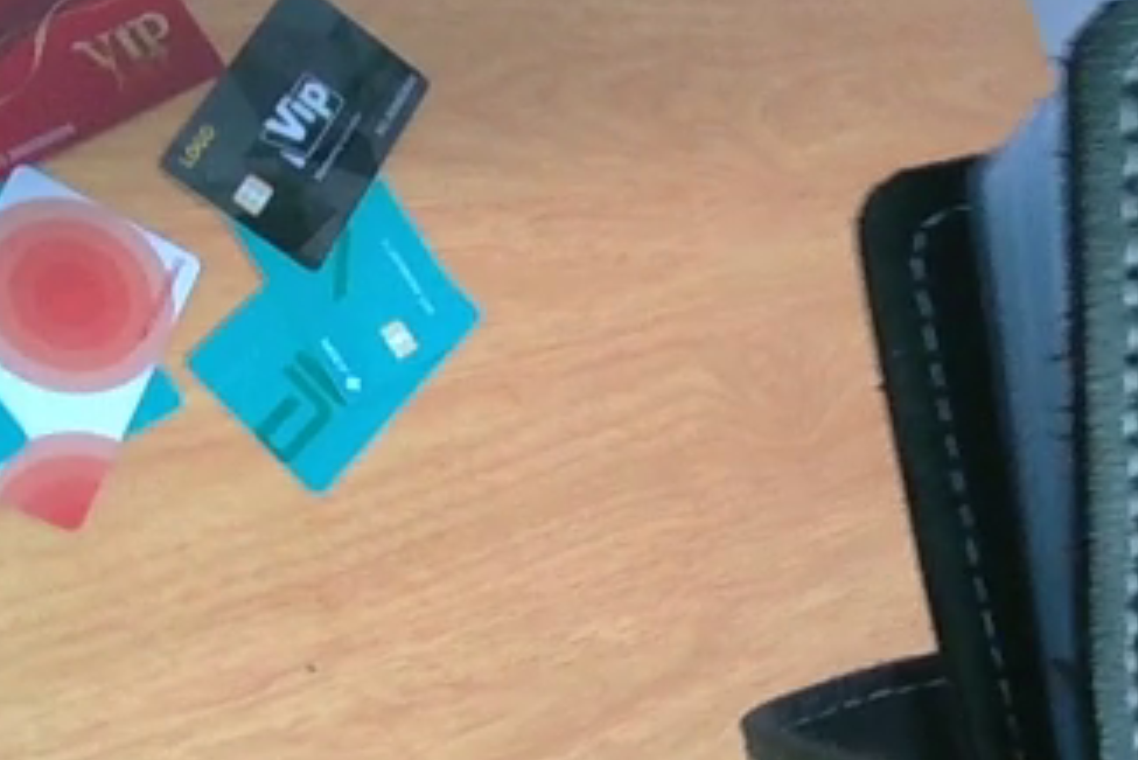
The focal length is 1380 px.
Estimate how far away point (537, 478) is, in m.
0.44
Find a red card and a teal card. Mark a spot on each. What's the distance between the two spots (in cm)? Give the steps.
Red card: pixel (43, 47), depth ≈ 37.5 cm
Teal card: pixel (323, 355), depth ≈ 40.3 cm
Gap in the image plane ≈ 11.0 cm
Depth gap = 40.3 - 37.5 = 2.8 cm
Straight-line distance = sqrt(gap in the image plane^2 + depth gap^2) = sqrt(11.0^2 + 2.8^2) = 11.4 cm
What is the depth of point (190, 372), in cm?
37.7
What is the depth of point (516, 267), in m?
0.45
